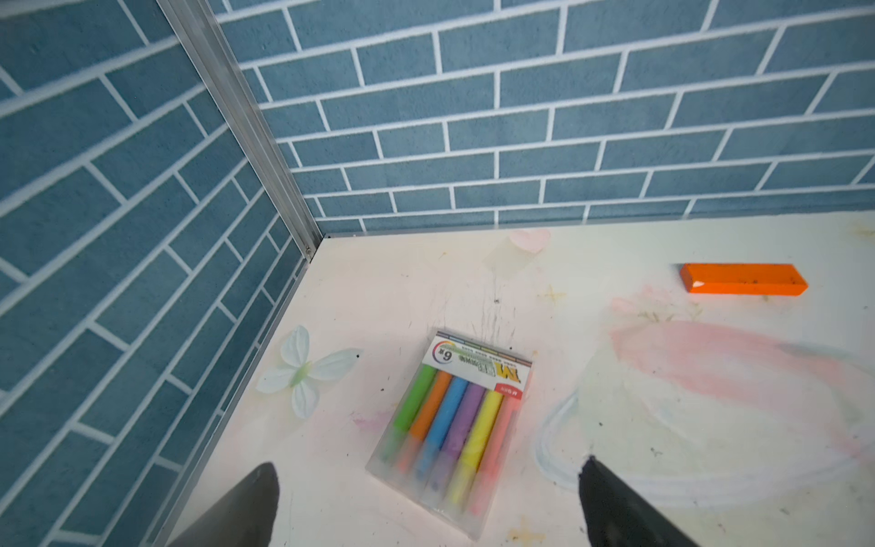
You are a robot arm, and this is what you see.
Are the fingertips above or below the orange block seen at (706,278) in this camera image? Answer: Below
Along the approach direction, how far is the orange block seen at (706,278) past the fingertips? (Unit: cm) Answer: About 22 centimetres
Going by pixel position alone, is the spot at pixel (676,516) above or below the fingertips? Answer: Below
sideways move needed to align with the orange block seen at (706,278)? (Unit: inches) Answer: Right: 11 inches
